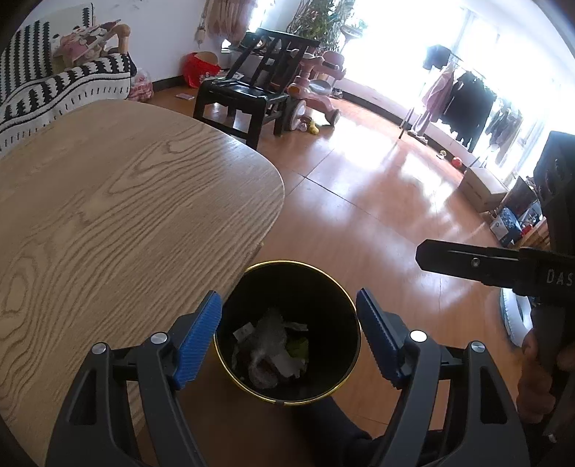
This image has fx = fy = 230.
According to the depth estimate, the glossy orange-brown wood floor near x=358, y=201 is 105.2 cm from the camera.
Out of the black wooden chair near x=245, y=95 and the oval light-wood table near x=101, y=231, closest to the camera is the oval light-wood table.
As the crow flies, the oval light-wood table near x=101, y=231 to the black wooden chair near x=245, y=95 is 100.1 cm.
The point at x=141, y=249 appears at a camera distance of 14.3 cm.
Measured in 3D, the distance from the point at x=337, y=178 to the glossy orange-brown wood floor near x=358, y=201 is 17.6 cm.
